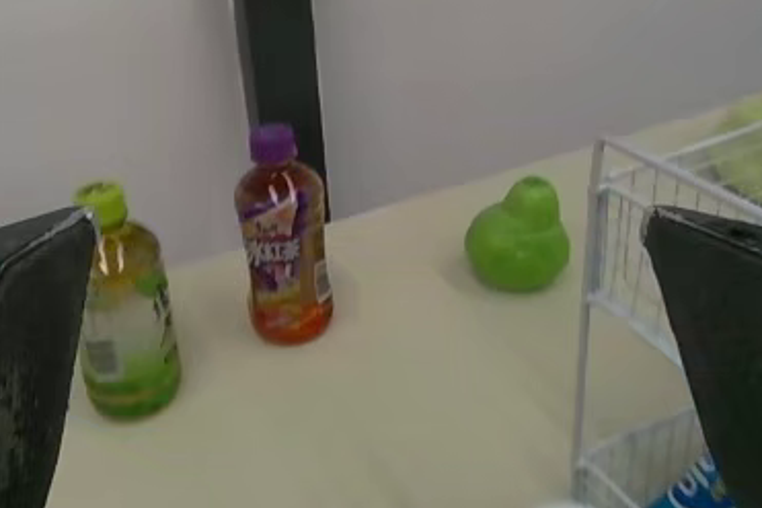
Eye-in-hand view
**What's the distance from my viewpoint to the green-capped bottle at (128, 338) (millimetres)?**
485mm

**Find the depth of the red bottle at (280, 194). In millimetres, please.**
523mm

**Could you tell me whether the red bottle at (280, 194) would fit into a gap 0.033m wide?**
nope

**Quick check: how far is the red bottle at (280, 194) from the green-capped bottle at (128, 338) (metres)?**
0.129m

